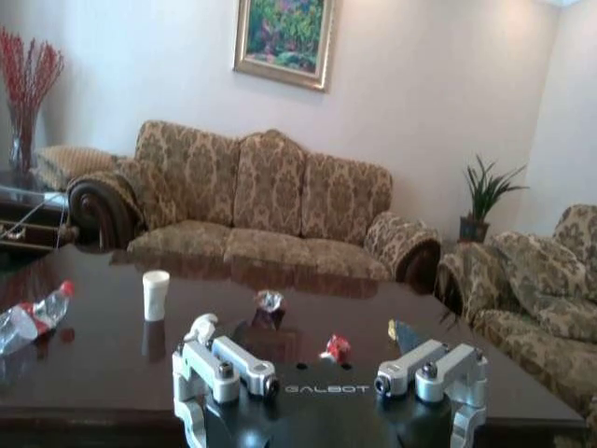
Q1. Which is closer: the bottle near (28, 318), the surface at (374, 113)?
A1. Depth-wise, of the bottle near (28, 318) and the surface at (374, 113), the nearer is the bottle near (28, 318).

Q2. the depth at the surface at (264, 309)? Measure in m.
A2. The camera sees the surface at (264, 309) at a depth of 1.04m.

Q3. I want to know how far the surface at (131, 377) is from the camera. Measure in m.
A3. From the lens, the surface at (131, 377) is about 0.67m away.

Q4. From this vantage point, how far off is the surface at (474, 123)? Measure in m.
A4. From the lens, the surface at (474, 123) is about 2.94m away.

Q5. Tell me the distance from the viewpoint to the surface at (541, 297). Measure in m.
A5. The surface at (541, 297) sits 1.54m from the camera.

